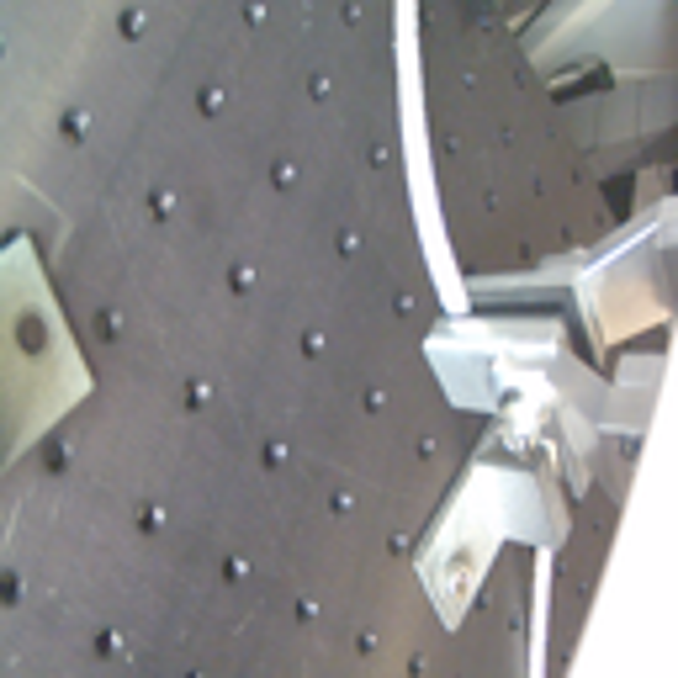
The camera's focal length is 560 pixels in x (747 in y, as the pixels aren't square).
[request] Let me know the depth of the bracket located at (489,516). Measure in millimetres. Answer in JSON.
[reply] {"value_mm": 187}
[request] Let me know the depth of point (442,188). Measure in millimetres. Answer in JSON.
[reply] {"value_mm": 182}
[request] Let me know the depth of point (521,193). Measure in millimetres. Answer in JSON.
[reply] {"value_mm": 210}
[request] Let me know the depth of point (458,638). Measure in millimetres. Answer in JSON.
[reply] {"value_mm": 182}
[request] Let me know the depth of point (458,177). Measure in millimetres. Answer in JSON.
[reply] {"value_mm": 187}
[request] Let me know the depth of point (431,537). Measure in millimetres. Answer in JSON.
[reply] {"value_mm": 172}
